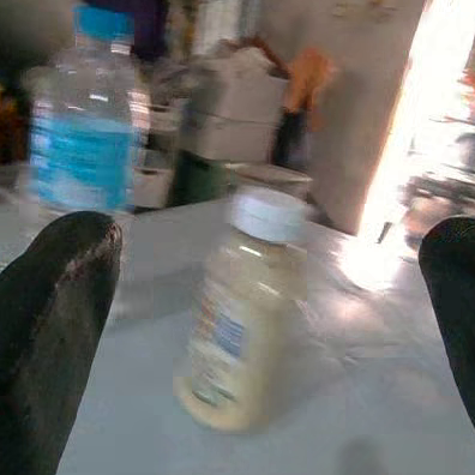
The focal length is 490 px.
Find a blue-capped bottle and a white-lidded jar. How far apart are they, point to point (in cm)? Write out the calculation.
Blue-capped bottle: pixel (90, 102), depth ≈ 27.2 cm
White-lidded jar: pixel (252, 289), depth ≈ 24.3 cm
Offset in the image plane ≈ 13.4 cm
Depth offset = 27.2 − 24.3 = 2.9 cm
Distance = √(offset in the image plane² + depth offset²) = √(13.4² + 2.9²) = 13.7 cm
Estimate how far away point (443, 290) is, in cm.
9.1
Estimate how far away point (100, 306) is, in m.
0.085
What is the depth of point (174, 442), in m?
0.266
